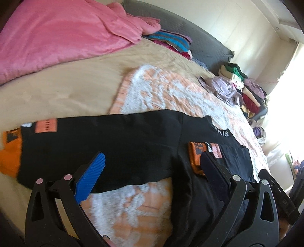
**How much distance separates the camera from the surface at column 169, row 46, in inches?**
53 inches.

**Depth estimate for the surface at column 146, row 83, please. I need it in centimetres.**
36 centimetres.

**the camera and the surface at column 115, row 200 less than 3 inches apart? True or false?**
False.

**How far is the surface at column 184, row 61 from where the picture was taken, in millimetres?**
1121 millimetres.

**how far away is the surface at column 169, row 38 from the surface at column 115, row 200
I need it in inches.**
68 inches.

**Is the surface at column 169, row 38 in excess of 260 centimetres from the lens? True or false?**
False.

